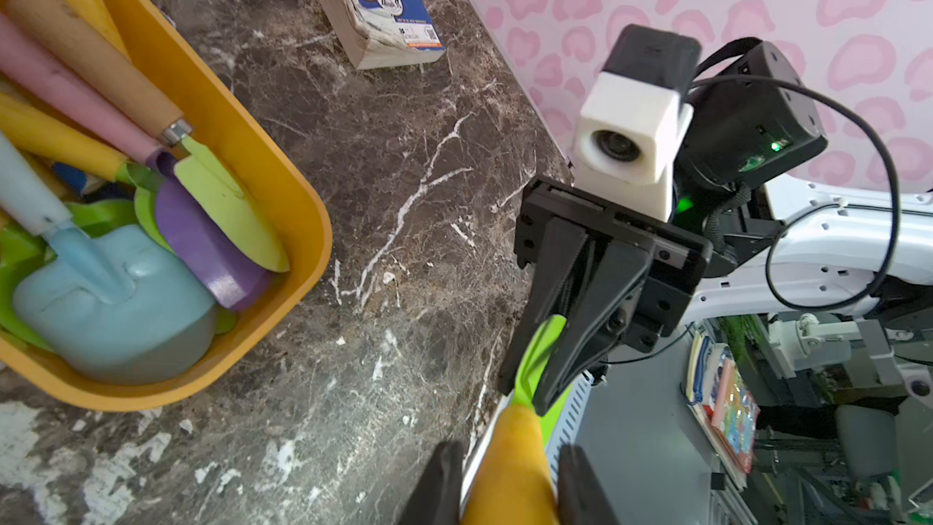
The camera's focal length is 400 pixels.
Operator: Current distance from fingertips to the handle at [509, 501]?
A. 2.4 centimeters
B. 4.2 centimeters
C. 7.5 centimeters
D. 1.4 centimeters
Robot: A.
